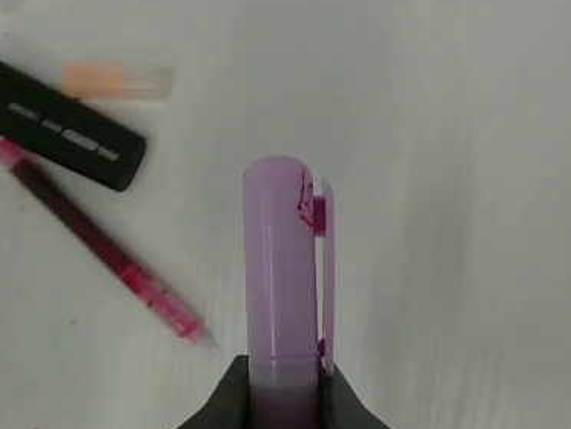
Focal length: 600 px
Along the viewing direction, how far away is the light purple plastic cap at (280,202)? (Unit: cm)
12.1 cm
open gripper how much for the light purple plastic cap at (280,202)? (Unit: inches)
0.5 in
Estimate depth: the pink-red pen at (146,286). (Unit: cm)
23.2 cm
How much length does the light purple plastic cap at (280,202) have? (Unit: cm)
4.1 cm
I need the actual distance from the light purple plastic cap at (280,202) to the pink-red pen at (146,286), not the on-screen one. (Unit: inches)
4.9 in
